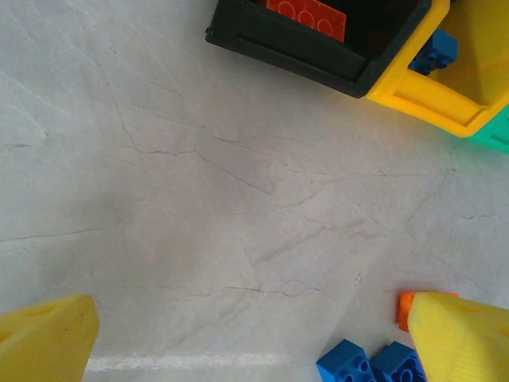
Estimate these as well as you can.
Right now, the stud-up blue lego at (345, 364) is 6.6 inches from the gripper tips.
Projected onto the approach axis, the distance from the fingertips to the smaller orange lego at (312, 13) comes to 7.1 inches.
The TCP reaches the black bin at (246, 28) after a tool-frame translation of 0.1 inches left, 3.1 inches up and 5.3 inches forward.
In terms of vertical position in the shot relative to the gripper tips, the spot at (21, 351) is further down.
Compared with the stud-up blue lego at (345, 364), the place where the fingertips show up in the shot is higher.
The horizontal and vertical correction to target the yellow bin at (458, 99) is 6.4 inches right and 1.3 inches up.
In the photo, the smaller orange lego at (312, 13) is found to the right of the gripper.
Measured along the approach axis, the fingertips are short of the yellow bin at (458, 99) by 7.1 inches.
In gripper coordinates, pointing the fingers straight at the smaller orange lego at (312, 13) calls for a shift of 1.7 inches right and 3.5 inches up.
